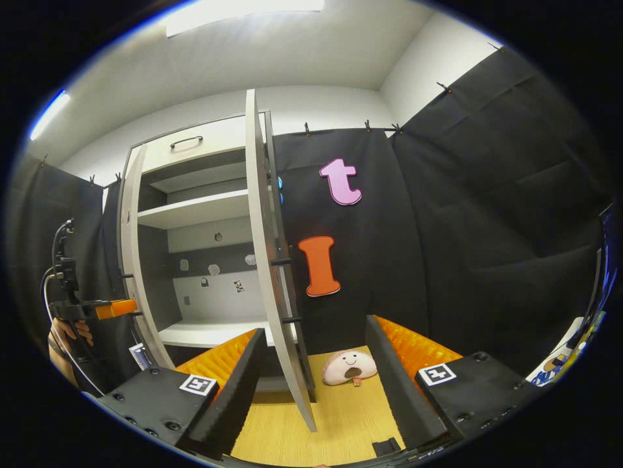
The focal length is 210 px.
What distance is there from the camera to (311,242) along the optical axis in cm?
99.4

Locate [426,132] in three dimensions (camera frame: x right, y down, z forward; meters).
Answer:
(0.631, -0.639, 0.893)

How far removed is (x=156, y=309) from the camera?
21.08 inches

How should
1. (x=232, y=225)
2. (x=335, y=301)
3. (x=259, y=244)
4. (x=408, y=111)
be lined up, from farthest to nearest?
1. (x=408, y=111)
2. (x=335, y=301)
3. (x=232, y=225)
4. (x=259, y=244)

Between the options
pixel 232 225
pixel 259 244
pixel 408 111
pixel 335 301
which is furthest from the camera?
pixel 408 111

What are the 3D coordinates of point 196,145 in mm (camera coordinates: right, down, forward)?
(-356, -315, 526)

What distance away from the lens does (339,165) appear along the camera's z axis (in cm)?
105.7

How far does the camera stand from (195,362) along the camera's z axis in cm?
8.0

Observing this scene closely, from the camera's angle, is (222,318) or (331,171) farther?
(331,171)

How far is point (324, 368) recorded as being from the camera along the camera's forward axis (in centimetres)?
62.4

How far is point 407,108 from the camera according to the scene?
63.96 inches

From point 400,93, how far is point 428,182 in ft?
5.41

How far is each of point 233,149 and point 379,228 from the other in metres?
0.78

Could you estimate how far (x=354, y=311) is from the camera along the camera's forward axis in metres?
0.95

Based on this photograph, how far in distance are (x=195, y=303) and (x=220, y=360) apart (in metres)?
0.81

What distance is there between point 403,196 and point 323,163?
0.48 meters

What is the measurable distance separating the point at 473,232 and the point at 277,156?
3.517ft

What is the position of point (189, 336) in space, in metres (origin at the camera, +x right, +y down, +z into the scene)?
(-0.383, 0.360, 0.494)

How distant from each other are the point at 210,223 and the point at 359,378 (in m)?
0.90

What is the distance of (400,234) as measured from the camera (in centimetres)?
99.5

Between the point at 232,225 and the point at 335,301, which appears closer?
the point at 232,225

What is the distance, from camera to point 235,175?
719mm
